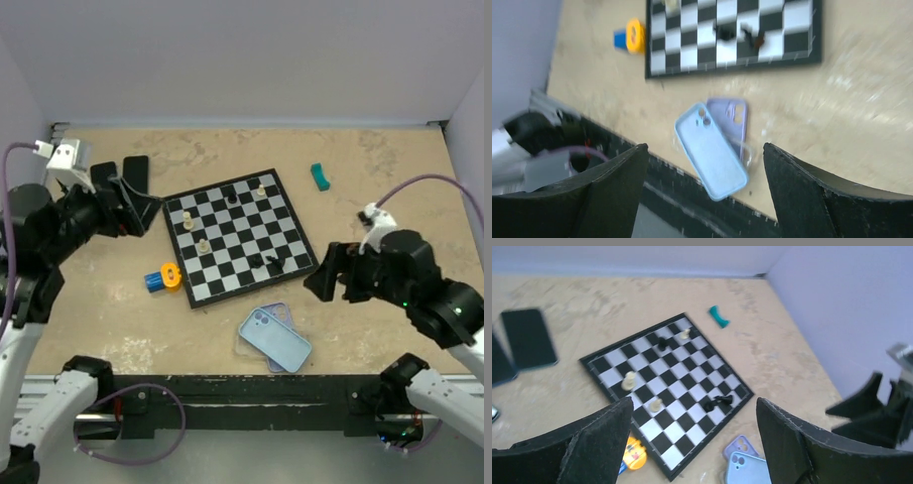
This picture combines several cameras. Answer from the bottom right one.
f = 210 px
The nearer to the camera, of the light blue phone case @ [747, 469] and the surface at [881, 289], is the light blue phone case @ [747, 469].
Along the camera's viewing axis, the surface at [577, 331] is 49.3 centimetres out.
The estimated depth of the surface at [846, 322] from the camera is 75.0 centimetres.
